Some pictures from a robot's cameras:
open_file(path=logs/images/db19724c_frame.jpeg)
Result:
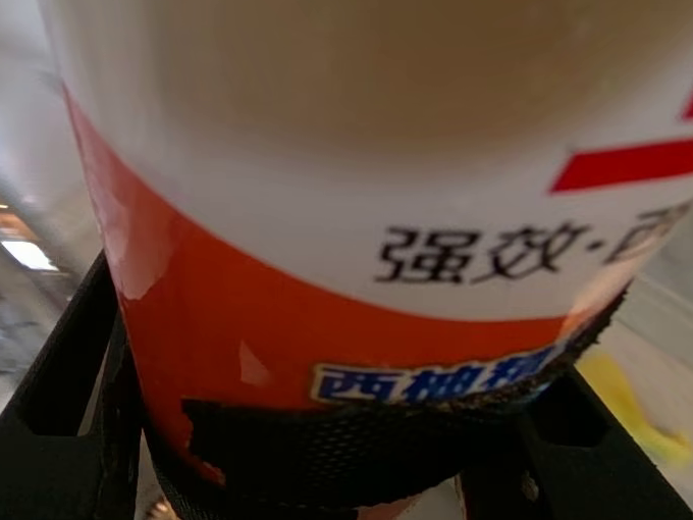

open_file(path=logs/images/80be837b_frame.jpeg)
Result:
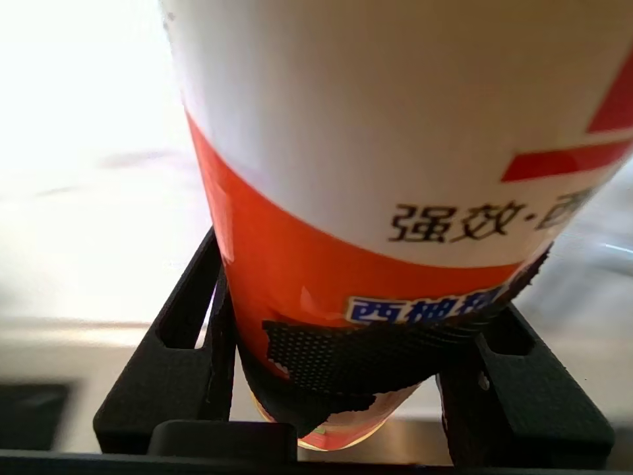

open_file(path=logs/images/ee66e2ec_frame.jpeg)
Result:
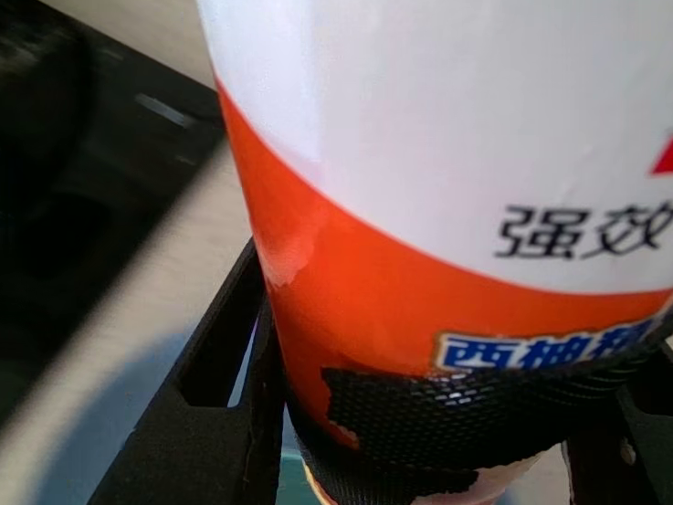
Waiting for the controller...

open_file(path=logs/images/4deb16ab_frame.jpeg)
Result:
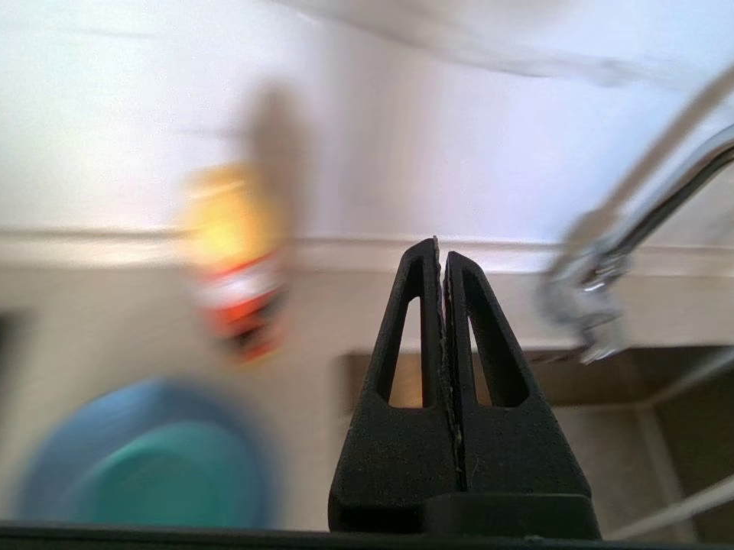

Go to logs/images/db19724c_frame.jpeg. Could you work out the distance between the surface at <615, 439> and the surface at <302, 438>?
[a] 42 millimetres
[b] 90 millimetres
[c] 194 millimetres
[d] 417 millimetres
a

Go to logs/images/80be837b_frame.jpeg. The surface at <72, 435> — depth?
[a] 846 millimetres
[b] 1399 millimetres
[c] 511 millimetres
c

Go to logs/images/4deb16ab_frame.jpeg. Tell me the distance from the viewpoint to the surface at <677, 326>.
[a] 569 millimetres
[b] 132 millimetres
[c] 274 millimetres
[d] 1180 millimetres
a

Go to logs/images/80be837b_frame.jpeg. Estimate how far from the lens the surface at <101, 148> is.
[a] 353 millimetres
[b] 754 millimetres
a

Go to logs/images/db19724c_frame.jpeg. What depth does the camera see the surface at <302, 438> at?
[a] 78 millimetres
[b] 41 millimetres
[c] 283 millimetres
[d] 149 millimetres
a

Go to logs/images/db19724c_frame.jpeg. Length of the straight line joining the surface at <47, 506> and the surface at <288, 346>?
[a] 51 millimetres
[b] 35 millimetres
b

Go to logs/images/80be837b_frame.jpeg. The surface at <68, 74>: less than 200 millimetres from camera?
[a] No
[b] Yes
a

